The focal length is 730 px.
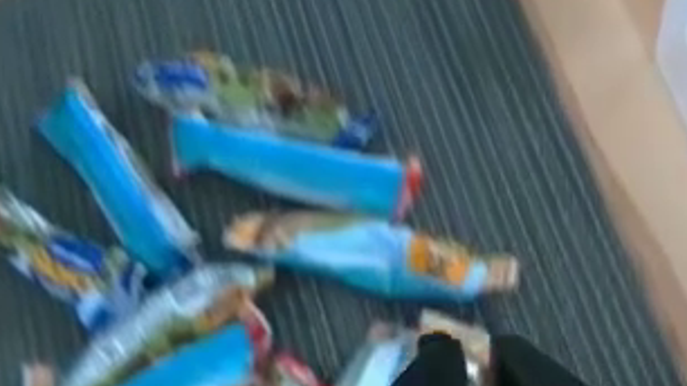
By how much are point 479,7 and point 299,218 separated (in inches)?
6.23

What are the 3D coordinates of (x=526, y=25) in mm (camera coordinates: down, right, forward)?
(-91, 101, 397)

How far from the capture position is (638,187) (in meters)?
0.355

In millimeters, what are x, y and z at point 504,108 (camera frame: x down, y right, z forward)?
(-44, 85, 381)

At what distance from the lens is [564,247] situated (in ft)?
1.146

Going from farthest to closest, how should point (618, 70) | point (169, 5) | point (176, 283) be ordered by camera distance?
point (169, 5) → point (618, 70) → point (176, 283)

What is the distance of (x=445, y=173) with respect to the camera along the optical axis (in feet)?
1.225

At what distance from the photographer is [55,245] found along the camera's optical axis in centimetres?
36.7

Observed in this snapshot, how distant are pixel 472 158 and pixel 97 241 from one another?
19.7 centimetres

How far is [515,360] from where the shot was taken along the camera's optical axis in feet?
0.302

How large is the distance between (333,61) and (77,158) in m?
0.142

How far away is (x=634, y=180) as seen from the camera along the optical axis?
0.357m

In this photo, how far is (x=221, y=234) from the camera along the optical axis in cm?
37.8

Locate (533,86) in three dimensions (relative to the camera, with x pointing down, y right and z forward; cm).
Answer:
(-5.6, 10.1, 38.4)

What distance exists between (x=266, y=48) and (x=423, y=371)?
1.143 ft

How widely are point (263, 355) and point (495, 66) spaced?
0.193 metres

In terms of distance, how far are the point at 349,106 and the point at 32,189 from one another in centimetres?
17.4

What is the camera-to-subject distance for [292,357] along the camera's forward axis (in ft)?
1.134

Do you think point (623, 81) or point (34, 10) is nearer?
point (623, 81)

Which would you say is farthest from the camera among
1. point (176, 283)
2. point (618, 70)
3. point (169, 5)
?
point (169, 5)

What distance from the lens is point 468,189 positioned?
1.208 feet

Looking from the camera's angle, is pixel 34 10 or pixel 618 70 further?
pixel 34 10

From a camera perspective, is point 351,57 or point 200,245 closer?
point 200,245
